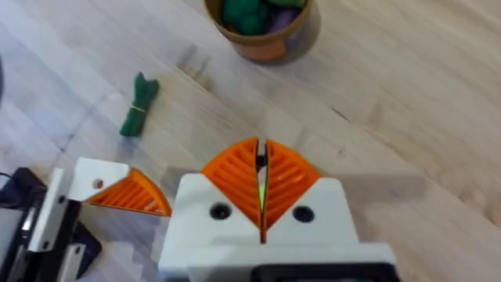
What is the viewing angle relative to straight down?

~12 degrees.

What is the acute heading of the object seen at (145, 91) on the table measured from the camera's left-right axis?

~71 degrees.

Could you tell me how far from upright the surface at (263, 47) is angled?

~2 degrees.

